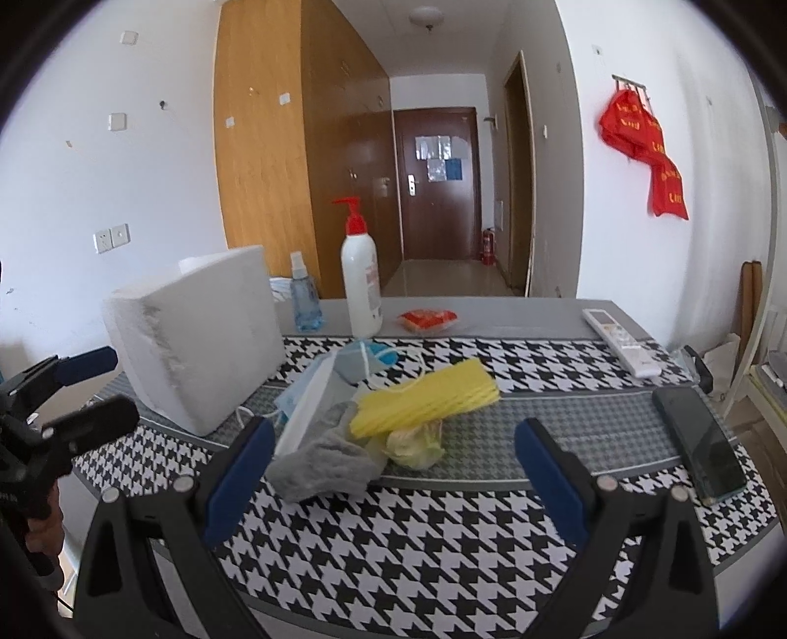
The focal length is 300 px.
1. which is nearer, the yellow sponge or the black-and-white houndstooth cloth at (406, 562)
Tell me briefly.
The black-and-white houndstooth cloth is in front.
2. Give the depth of the white remote relative to the camera. Tell me briefly.
Looks like 292 mm.
3. How long does the yellow sponge measure from end to end? Tell me briefly.
I'd say 114 mm.
